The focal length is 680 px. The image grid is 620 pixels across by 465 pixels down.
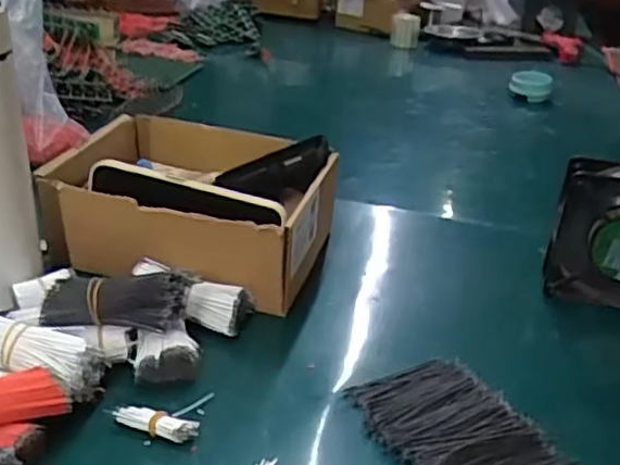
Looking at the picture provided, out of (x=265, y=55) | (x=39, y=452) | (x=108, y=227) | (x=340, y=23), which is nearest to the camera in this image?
(x=39, y=452)

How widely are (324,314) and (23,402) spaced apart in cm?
24.1

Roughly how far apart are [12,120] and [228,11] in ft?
3.11

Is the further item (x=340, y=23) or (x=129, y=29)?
(x=340, y=23)

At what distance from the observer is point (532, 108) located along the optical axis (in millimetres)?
1103

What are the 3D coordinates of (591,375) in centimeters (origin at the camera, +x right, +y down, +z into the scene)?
(24.1, 12.2, 57.8)

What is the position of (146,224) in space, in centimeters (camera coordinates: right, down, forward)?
(-12.6, -0.6, 52.7)

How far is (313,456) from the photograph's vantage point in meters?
0.42

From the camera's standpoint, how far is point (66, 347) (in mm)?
428

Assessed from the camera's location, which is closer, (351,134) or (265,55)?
(351,134)

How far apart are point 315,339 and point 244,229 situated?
0.10 meters

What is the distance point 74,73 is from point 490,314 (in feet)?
1.86

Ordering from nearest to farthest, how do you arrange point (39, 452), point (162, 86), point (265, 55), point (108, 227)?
point (39, 452) < point (108, 227) < point (162, 86) < point (265, 55)

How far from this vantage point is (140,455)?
16.40 inches

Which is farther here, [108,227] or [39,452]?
[108,227]

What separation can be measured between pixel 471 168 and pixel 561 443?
1.511ft

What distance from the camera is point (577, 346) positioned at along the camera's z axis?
0.57 metres

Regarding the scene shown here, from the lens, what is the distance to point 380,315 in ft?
1.86

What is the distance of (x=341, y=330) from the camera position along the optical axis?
545 mm

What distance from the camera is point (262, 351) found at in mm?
511

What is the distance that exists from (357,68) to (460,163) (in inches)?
27.28

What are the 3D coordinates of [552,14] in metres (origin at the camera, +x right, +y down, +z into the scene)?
(0.601, -0.540, 1.666)

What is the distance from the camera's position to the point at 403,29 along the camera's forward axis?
59.31 inches
